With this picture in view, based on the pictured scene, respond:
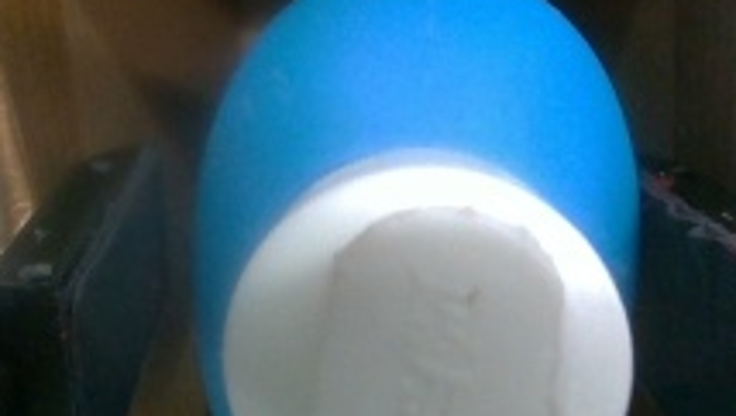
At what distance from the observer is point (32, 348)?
6.7 centimetres

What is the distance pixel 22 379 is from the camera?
0.223 ft

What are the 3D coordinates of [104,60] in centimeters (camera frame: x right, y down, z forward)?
(-4.5, -2.5, 12.2)

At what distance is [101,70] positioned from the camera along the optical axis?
0.119 meters

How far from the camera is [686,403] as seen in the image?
0.084 m

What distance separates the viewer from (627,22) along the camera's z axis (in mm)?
136

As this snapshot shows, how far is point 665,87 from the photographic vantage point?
0.398 feet

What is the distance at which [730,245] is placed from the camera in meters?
0.075

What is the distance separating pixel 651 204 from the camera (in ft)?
0.276

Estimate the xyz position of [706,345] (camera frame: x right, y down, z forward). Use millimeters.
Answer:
(34, 14, 80)

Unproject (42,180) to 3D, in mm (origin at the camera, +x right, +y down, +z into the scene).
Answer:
(-38, -3, 85)

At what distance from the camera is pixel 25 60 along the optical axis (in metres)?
0.096
